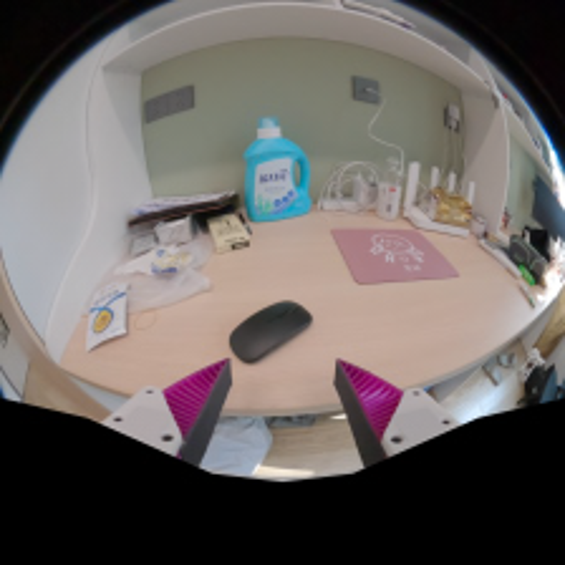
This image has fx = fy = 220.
Q1. Which is the closer of the two, the dark mouse or the pink mousepad?
A. the dark mouse B. the pink mousepad
A1. A

Q2. For this image, determine the depth of the blue detergent bottle.
A. 53 mm B. 518 mm C. 114 mm D. 243 mm
A2. B

Q3. The length of the dark mouse is what?
A. 57 mm B. 101 mm
A3. B

